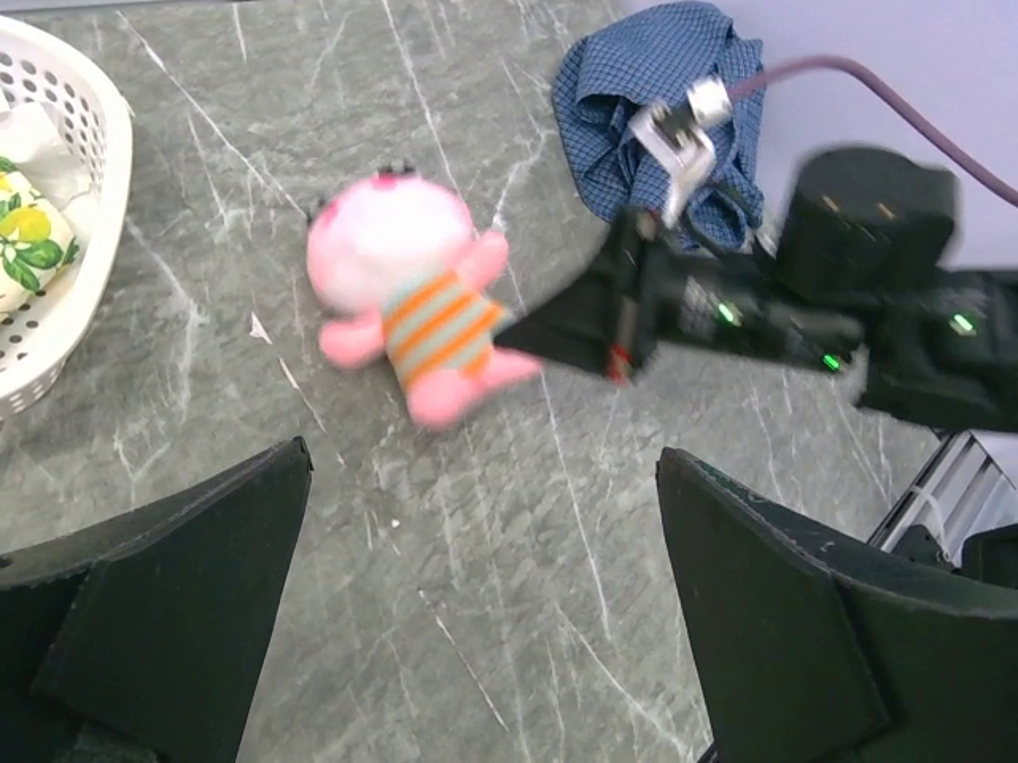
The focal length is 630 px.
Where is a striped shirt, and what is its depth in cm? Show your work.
Position in the image: (439, 325)
Opposite edges: (385, 339), (506, 311)
Apparent span = sqrt((506 - 385)^2 + (339 - 311)^2) = 124 px
Physical span: about 8.1 cm
Depth = focal length * physical span / apparent span = 630 * 8.1 / 124 = 41.2 cm
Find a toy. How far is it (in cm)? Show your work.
Position in the image: (401, 263)
Opposite edges: (380, 172), (449, 425)
Apparent span = sqrt((449 - 380)^2 + (425 - 172)^2) = 262 px
Physical span: about 17.2 cm
Depth = focal length * physical span / apparent span = 630 * 17.2 / 262 = 41.4 cm
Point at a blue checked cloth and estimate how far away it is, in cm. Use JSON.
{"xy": [644, 59], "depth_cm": 59.0}
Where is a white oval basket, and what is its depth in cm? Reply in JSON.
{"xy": [43, 70], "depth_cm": 34.9}
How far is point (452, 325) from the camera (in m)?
0.398
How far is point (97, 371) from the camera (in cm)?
37.1
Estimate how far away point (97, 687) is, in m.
0.074
